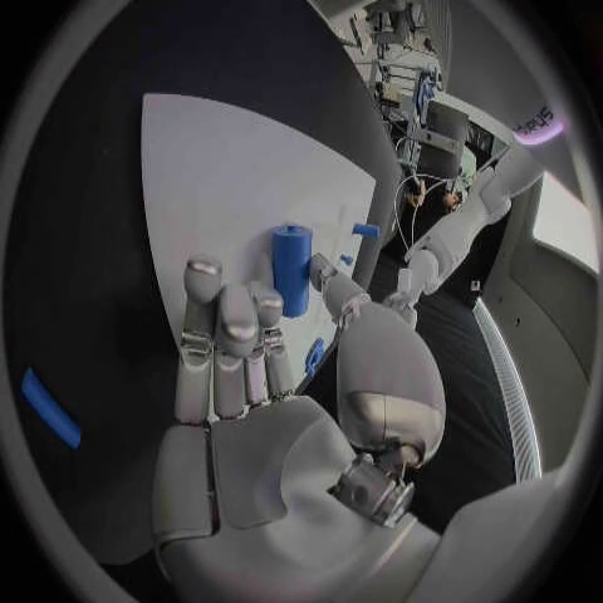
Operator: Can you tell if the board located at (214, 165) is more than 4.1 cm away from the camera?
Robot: Yes
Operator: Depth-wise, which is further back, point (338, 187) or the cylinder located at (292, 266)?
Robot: point (338, 187)
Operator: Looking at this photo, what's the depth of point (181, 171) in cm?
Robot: 7.0
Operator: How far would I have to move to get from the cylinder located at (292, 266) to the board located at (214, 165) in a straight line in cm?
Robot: 8.7
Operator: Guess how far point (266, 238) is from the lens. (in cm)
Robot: 14.1
